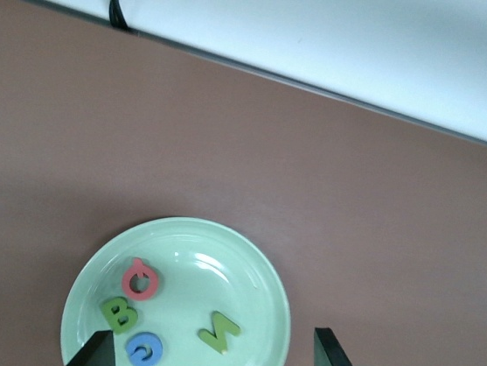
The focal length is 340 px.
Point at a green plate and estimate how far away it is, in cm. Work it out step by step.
Position in the image: (256, 280)
Edge pixels: (62, 318), (290, 318)
Size in the image = 290 - 62 = 228 px
Actual size ≈ 20.0 cm
Distance from the camera = focal length · actual size / size in the image = 340 · 20.0 / 228 = 29.8 cm
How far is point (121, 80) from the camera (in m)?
0.321
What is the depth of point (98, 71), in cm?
31.8
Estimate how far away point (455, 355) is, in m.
0.370
